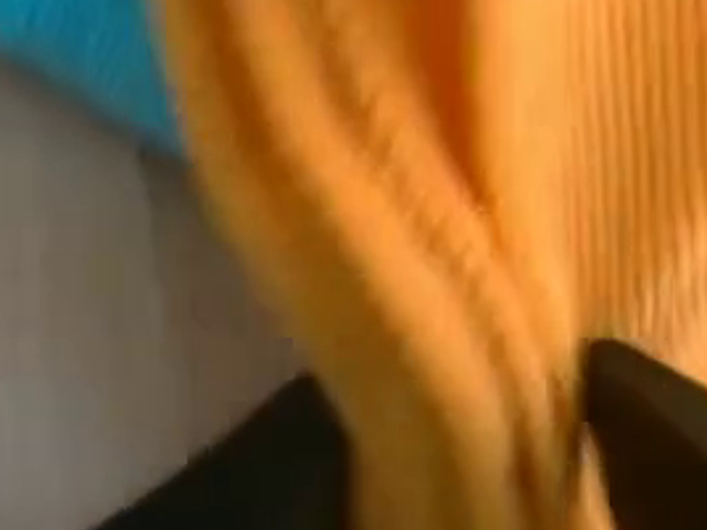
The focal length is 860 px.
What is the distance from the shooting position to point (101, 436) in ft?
0.315

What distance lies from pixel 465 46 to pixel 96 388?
0.055 meters

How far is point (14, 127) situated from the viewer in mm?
104

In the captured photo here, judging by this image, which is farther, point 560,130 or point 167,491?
point 560,130

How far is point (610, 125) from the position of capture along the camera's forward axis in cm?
10.0

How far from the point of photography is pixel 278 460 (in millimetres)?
76

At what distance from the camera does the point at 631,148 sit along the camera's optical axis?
0.101m

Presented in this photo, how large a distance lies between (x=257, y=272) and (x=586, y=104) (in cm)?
4.3

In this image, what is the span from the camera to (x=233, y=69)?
0.084 m

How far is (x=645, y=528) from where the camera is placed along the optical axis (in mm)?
91

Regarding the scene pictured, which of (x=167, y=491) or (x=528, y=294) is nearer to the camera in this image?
(x=167, y=491)

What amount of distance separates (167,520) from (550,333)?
4.8 centimetres

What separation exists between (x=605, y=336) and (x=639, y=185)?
0.062 ft

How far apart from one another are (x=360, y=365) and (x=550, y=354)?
0.072ft

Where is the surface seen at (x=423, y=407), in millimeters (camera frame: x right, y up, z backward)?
(7, -14, -85)

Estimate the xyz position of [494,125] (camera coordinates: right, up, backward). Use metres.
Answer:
(0.015, 0.015, -0.088)

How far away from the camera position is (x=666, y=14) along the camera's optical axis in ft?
0.327

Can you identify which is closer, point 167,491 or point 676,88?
point 167,491

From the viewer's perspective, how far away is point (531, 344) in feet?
0.295

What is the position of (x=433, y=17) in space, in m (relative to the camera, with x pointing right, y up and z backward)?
(0.008, 0.025, -0.085)
